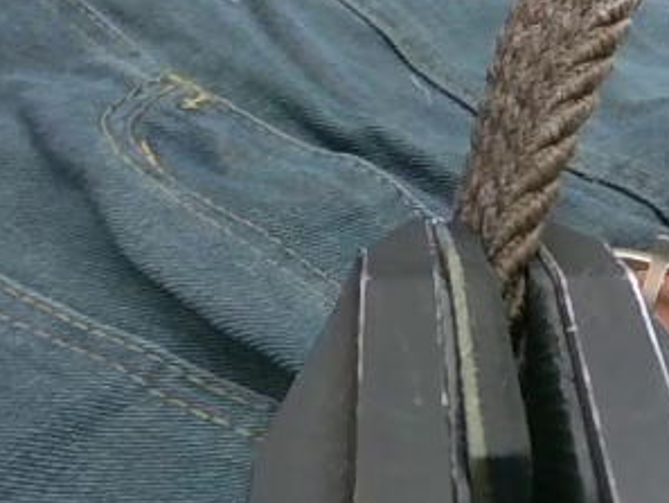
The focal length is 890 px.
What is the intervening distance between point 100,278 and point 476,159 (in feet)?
0.419

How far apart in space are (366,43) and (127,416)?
16.3 cm

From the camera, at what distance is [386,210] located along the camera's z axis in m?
0.226

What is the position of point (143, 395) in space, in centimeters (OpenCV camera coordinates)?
(-3.8, 2.8, 18.4)

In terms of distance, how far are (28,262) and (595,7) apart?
0.157 meters

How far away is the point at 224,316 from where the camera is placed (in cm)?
19.1

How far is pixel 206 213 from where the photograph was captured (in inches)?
8.53

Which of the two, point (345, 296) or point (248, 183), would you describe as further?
point (248, 183)

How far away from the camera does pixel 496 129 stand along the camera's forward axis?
0.307ft

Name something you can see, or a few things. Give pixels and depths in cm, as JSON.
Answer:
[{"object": "braided belt", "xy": [593, 5], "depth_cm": 8.4}]

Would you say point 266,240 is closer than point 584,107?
No

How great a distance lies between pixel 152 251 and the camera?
0.205m

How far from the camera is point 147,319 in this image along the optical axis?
7.74 inches

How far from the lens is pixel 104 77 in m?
0.256

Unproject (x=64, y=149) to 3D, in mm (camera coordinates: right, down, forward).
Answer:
(-67, -26, 230)

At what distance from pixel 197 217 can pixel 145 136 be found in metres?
0.034

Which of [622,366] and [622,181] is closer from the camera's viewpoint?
[622,366]

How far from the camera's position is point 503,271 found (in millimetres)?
79
